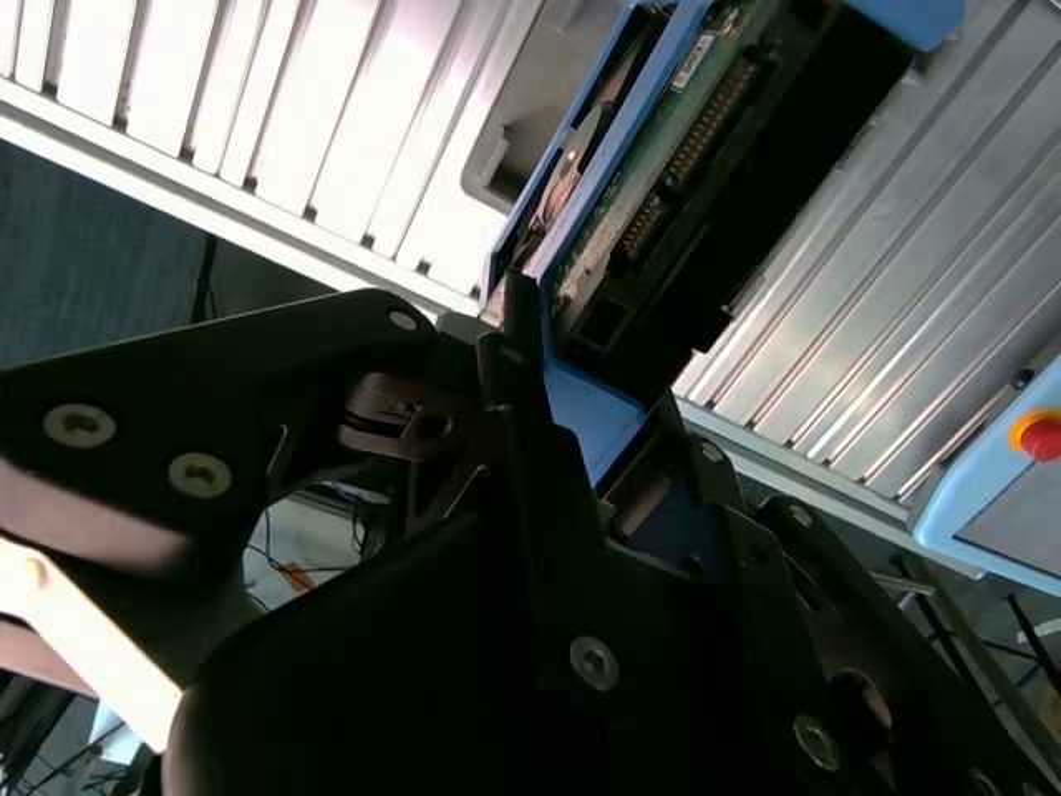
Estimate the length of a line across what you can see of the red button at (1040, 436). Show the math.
Actual size ≈ 3.0 cm
Endpoints: (1040, 420), (1040, 461)
Size in pixels = 461 - 420 = 41 px
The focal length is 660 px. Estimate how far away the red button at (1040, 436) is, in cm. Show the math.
Depth = focal length * actual size / size in pixels = 660 * 3.0 / 41 = 48.3 cm
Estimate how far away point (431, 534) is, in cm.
8.0
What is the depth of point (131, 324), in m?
1.34
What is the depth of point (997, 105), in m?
0.40
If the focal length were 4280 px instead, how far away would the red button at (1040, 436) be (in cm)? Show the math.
Depth = focal length * actual size / size in pixels = 4280 * 3.0 / 41 = 313.2 cm
